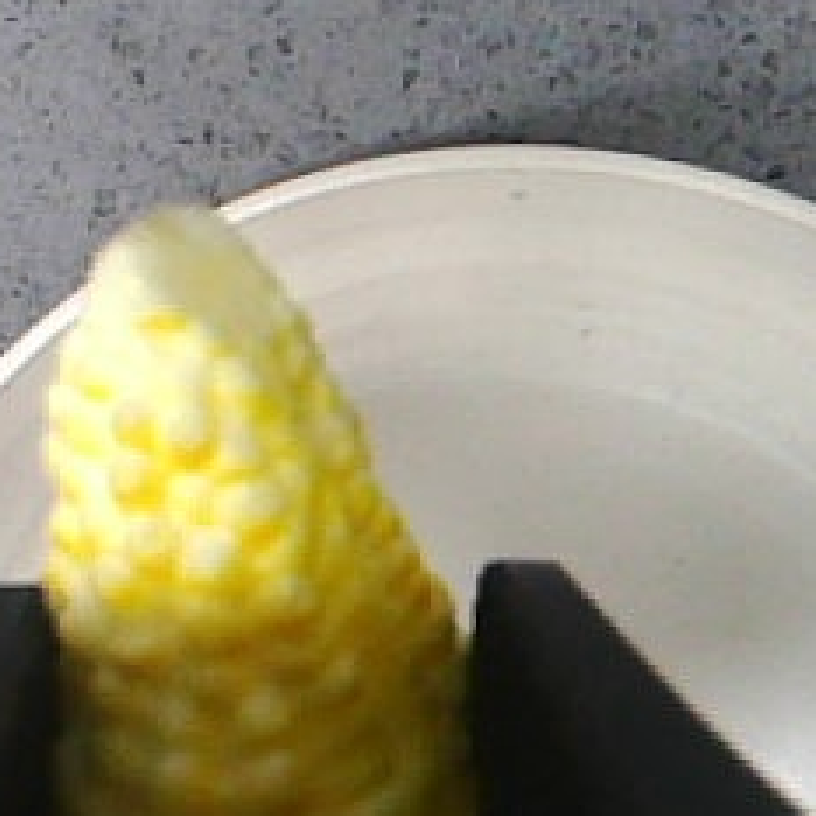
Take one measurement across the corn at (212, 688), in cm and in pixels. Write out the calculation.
True size: about 2.4 cm
Edge pixels: (64, 688), (457, 688)
Size in pixels = 457 - 64 = 393 px
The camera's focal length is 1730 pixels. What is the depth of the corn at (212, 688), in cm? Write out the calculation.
Distance from the camera = focal length * true size / size in pixels = 1730 * 2.4 / 393 = 10.6 cm
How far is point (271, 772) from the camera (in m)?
0.10
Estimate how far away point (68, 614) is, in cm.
10.9
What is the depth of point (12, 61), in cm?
28.3
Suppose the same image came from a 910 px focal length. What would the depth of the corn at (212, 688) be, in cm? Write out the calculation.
Distance from the camera = focal length * true size / size in pixels = 910 * 2.4 / 393 = 5.6 cm
